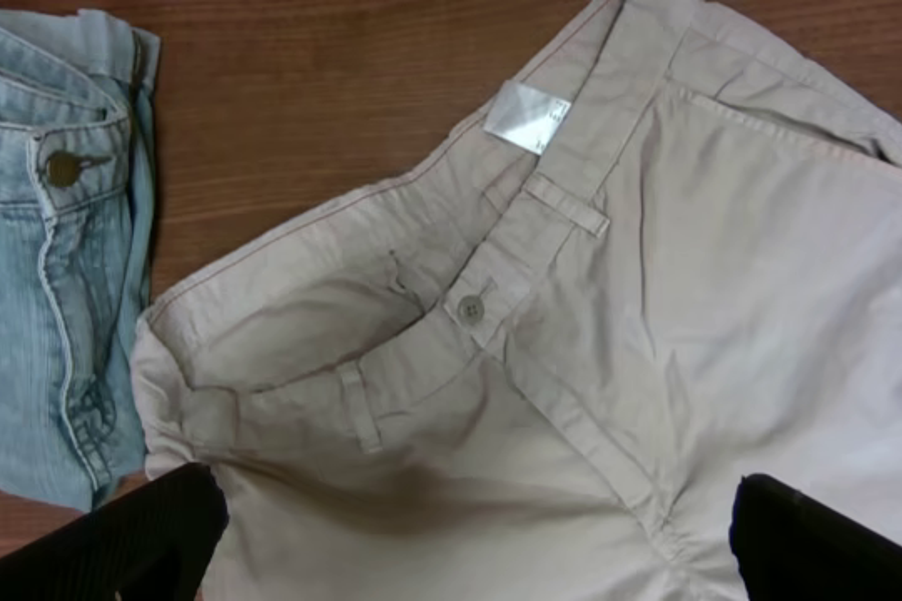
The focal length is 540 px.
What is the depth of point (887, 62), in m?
0.330
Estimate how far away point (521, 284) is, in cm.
33.6
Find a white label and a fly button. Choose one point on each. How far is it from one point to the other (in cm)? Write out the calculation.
White label: pixel (527, 116), depth ≈ 33.6 cm
Fly button: pixel (470, 308), depth ≈ 33.7 cm
Offset across the image ≈ 12.4 cm
Depth offset = 33.7 - 33.6 = 0.1 cm
Straight-line distance = √(offset across the image² + depth offset²) = √(12.4² + 0.1²) = 12.4 cm
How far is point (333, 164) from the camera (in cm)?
34.0
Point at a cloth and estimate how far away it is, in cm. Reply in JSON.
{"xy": [47, 75], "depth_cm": 29.8}
